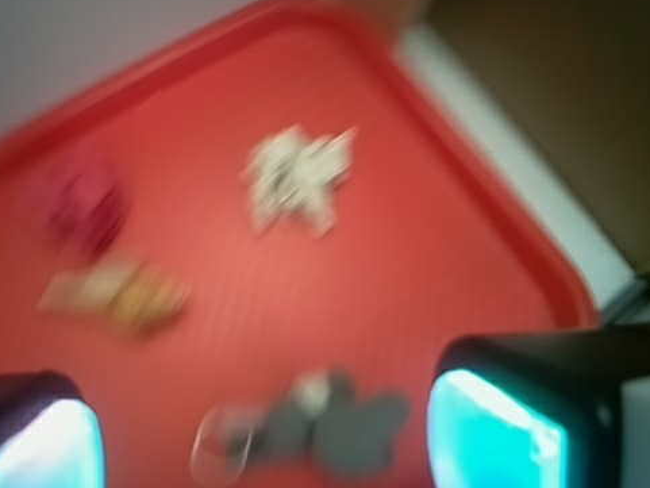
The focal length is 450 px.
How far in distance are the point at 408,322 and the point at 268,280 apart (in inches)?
3.19

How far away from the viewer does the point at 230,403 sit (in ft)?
0.757

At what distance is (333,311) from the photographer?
0.824 ft

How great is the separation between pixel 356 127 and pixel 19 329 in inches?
9.14

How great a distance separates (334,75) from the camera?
294 millimetres

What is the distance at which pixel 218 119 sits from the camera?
27.6 centimetres

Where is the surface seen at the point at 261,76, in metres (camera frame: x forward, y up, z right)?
(0.288, 0.111, -0.041)

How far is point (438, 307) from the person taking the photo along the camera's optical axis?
0.259 metres

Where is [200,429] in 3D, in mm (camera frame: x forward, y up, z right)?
(226, -96, -63)

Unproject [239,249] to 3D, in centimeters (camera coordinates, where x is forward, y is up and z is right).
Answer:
(25.4, -0.3, -4.8)

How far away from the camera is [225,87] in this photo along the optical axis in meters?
0.283

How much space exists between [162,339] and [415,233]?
15.6 cm

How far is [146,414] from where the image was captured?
224 millimetres

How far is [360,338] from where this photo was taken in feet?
0.816

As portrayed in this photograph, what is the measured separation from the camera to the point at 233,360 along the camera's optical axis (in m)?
0.237

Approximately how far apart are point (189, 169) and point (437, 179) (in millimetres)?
152

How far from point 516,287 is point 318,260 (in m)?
0.115

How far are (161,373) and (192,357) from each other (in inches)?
0.72
